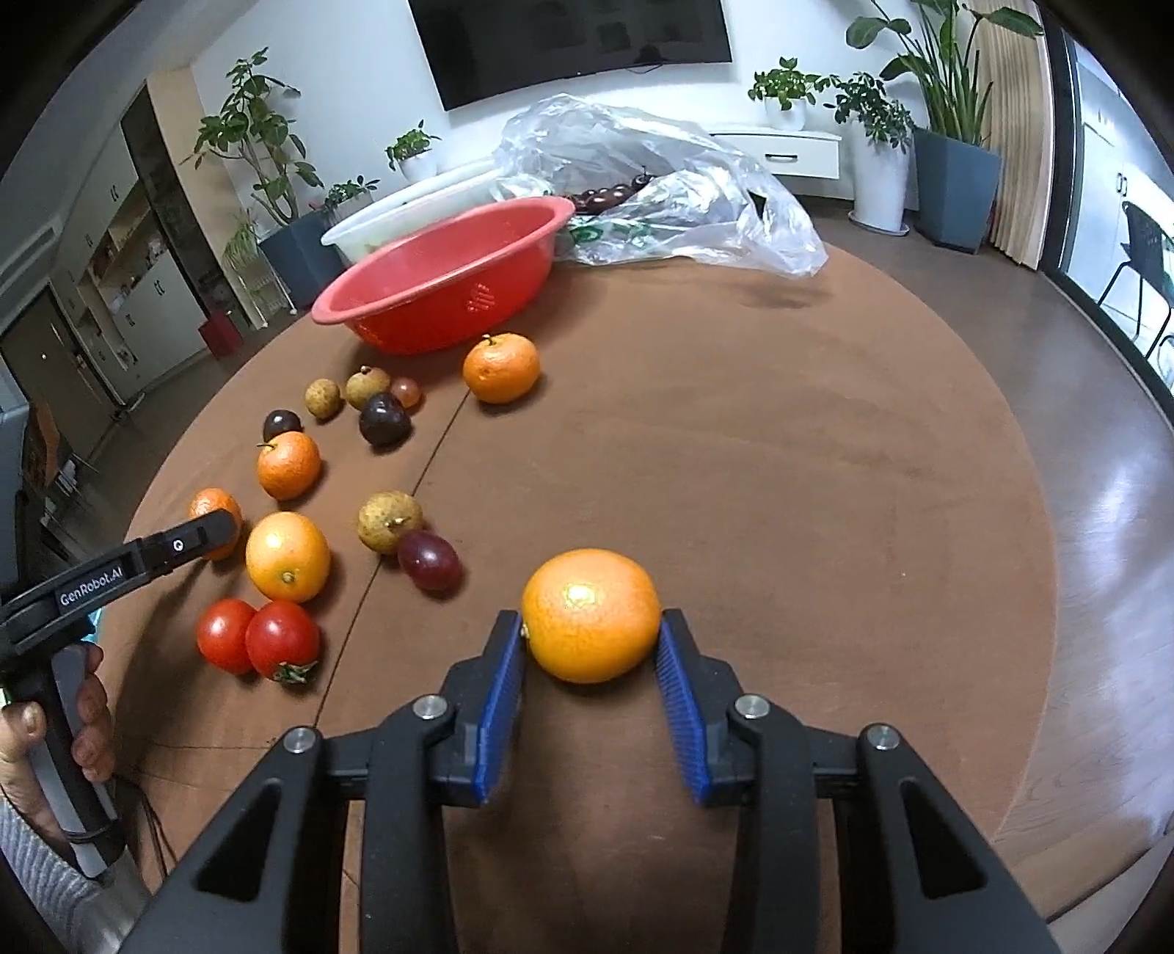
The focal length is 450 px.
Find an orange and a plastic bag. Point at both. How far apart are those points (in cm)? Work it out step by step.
Orange: at (588, 604), depth ≈ 10.5 cm
Plastic bag: at (569, 144), depth ≈ 30.4 cm
Gap in the image plane ≈ 34.8 cm
Depth gap = 30.4 - 10.5 = 19.9 cm
Distance = sqrt(gap in the image plane^2 + depth gap^2) = sqrt(34.8^2 + 19.9^2) = 40.1 cm
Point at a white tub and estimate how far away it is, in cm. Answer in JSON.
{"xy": [458, 190], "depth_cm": 30.2}
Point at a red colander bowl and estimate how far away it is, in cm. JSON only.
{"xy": [458, 276], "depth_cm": 19.9}
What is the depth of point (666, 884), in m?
0.084
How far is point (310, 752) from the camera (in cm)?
5.8
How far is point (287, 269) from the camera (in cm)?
184.2
